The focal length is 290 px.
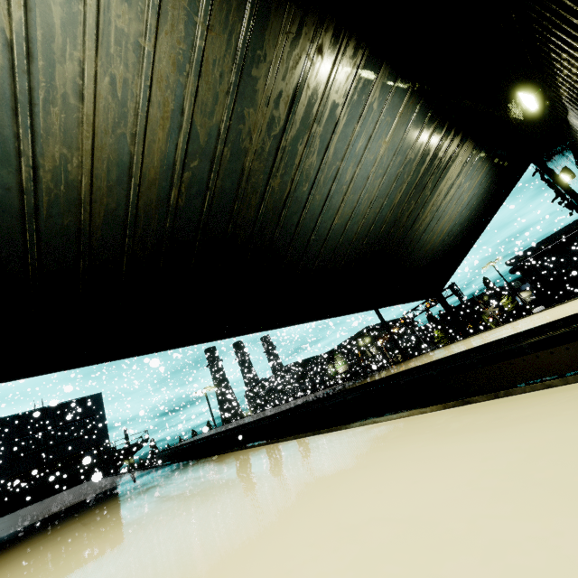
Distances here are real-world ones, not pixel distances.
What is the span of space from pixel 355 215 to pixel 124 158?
4.55 metres

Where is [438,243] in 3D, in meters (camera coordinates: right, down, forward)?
(5.21, -1.59, 10.08)

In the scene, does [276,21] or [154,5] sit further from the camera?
[276,21]

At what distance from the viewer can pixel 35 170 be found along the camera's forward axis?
2.87m

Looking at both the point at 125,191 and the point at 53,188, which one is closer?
the point at 53,188

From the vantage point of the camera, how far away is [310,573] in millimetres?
526

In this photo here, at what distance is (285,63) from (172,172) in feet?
6.62

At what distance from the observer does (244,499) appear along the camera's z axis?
3.64 ft

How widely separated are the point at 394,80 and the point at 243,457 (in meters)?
5.88

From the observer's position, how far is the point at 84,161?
120 inches

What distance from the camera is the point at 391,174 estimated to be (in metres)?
6.30

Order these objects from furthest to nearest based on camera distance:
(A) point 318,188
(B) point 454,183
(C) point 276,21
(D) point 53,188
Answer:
(B) point 454,183 > (A) point 318,188 > (C) point 276,21 > (D) point 53,188

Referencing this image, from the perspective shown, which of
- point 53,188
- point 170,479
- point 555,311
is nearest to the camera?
point 170,479

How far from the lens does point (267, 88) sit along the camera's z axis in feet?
12.3

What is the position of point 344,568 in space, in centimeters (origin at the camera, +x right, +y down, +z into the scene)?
(10, 49, 50)

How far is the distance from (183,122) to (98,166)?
3.52ft

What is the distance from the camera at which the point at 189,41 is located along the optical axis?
300 cm

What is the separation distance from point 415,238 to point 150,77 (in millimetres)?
7914

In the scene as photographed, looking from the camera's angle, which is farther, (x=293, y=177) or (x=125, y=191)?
(x=293, y=177)

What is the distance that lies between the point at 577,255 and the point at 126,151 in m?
60.9

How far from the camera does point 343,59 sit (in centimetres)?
412

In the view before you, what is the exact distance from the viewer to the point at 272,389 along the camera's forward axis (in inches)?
3115

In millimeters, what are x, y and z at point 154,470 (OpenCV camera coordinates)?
(-1873, 2528, 4035)
